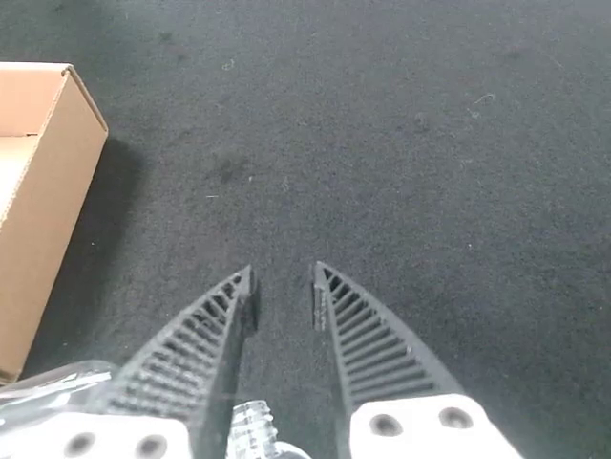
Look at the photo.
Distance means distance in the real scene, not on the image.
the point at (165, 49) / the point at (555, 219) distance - 0.281 m
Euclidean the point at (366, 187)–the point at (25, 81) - 0.192 m
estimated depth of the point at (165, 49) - 0.321 m
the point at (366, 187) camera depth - 0.245 m
